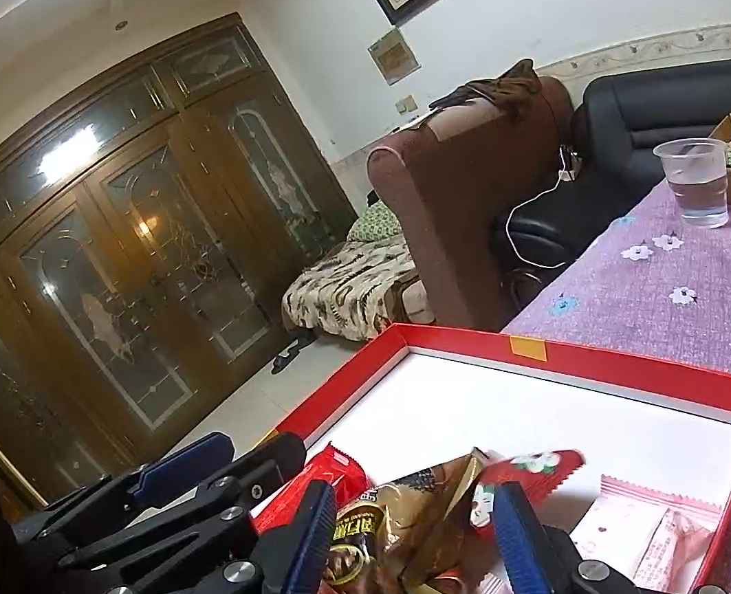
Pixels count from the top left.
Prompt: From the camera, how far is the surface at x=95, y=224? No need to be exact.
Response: 2.4 meters

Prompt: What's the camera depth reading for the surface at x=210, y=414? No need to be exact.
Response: 2.7 meters

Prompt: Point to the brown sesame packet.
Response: x=406, y=547

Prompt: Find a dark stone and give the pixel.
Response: Dark stone not visible

